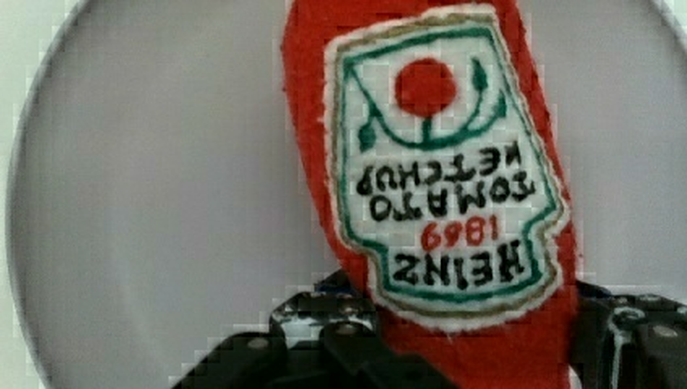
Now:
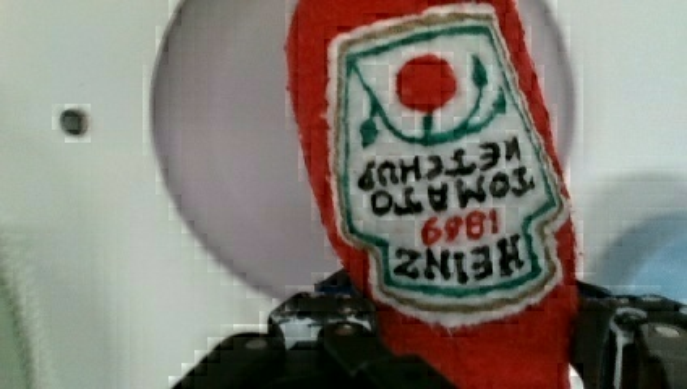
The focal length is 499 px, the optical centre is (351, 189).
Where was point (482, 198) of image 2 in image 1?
moved
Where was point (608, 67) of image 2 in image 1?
out of view
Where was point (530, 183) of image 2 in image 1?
moved
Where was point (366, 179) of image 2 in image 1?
moved
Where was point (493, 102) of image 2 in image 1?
moved
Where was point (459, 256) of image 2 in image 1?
moved
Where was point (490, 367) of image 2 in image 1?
moved
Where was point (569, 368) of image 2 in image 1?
moved
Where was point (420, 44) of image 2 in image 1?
moved
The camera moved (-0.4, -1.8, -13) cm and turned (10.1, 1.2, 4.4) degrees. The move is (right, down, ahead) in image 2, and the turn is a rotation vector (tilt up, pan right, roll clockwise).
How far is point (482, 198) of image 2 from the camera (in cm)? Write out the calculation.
Same point in image 1: it moved, so can't triangulate
Estimated depth: about 13.6 cm
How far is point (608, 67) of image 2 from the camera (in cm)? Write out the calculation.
Same point in image 1: out of view, so can't triangulate
Estimated depth: about 31.9 cm
